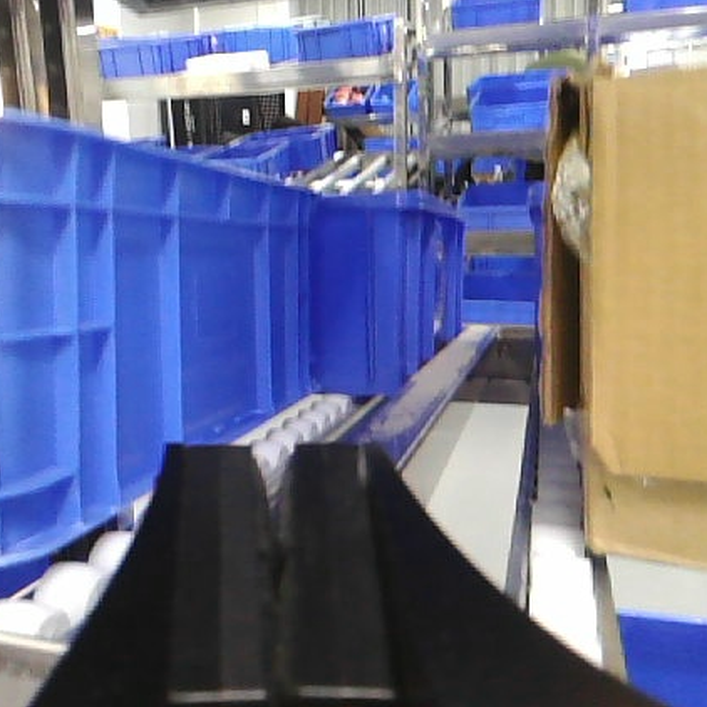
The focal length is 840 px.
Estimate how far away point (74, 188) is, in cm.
32.0
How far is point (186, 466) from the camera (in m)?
0.108
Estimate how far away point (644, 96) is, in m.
0.313
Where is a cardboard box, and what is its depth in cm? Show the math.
Location: (682, 361)
Edge pixels: (674, 72), (674, 560)
Apparent size = 560 - 72 = 488 px
True size ~ 18.4 cm
Depth = focal length * true size / apparent size = 840 * 18.4 / 488 = 31.7 cm
